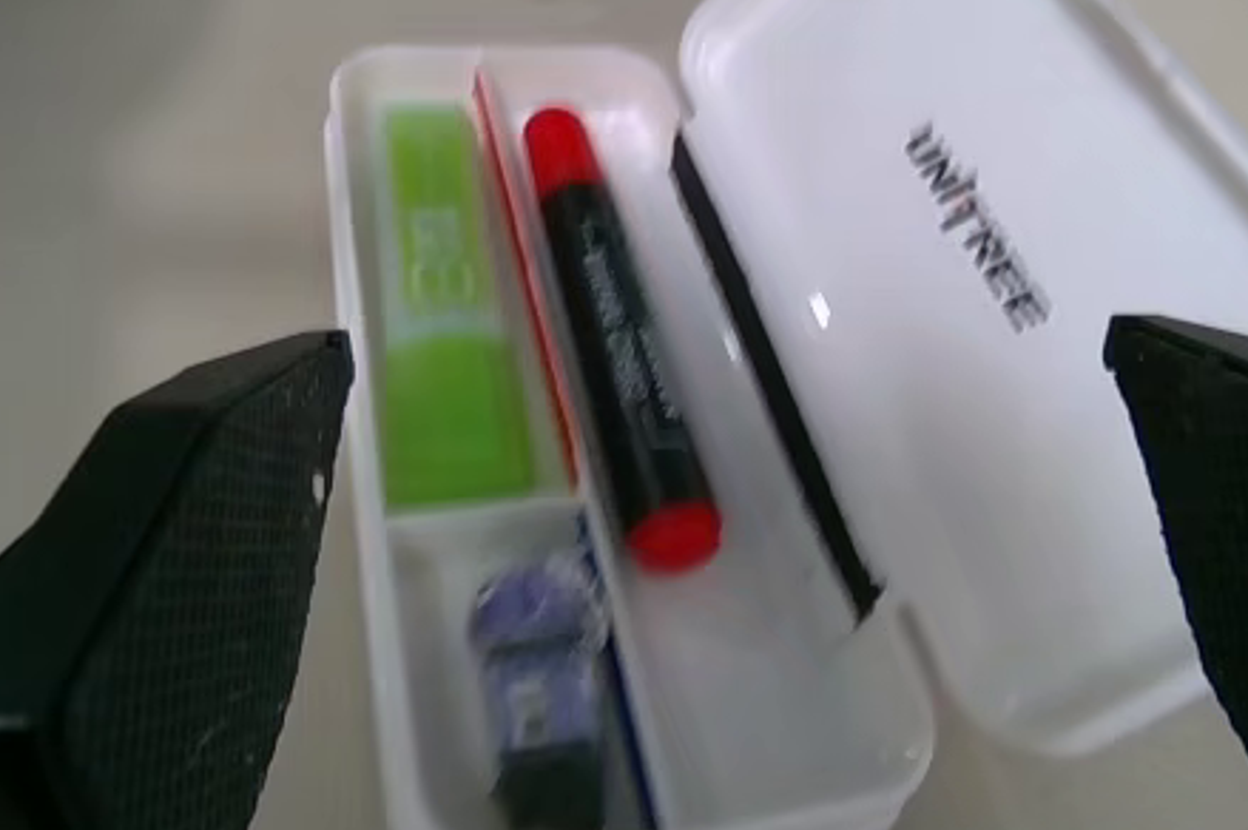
<question>Sweeping a sheet leftward across the whole view, which ends up covered last: the red marker @ (663, 504) or the lime-green marker @ (453, 396)?</question>
<answer>The lime-green marker</answer>
<question>If you stood behind the camera looking the way it points, which hand would be on the side of the case @ (922, 157): left or right?</question>
<answer>Right</answer>
<question>To carry the red marker @ (663, 504) over to the lime-green marker @ (453, 396), should the arm head toward the left side of the frame?</question>
<answer>Yes</answer>
